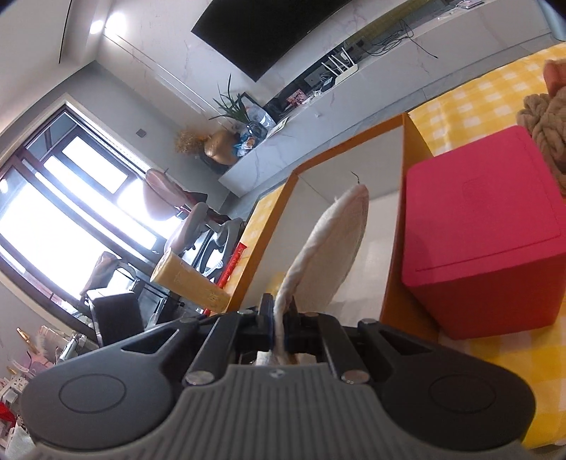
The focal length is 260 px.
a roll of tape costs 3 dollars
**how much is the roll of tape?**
3 dollars

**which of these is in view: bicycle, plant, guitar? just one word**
plant

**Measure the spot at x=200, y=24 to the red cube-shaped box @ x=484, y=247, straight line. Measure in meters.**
2.1 meters

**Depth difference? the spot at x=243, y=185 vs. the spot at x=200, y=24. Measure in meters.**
1.1 meters

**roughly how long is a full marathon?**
about 42 kilometres

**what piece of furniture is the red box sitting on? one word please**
table

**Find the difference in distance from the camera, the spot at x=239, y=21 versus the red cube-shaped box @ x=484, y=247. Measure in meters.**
1.2 meters

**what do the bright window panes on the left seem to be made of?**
clear glass

